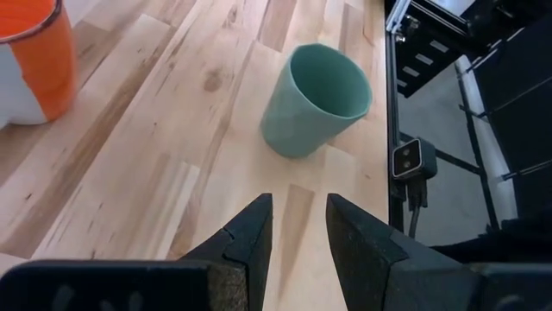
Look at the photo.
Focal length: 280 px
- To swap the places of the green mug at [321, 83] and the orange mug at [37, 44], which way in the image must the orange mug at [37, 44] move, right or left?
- right
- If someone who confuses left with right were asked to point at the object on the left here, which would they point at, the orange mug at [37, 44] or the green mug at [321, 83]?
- the green mug
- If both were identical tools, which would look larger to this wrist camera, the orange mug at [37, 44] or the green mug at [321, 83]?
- the orange mug
